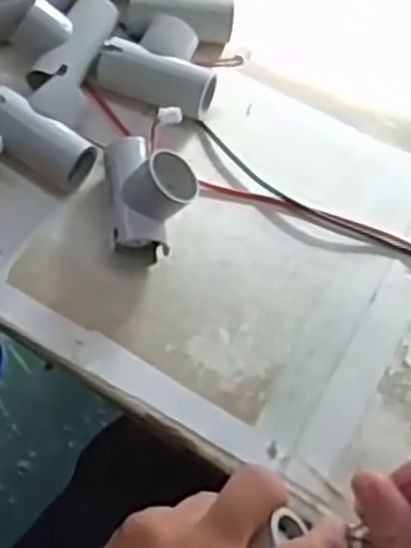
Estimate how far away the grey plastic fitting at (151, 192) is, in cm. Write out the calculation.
Edge pixels: (151, 150), (151, 262)
True size ≈ 6.7 cm
Size in pixels = 262 − 150 = 112 px
Focal length ≈ 800 px
Distance = focal length × true size ÷ size in pixels = 800 × 6.7 ÷ 112 = 47.9 cm
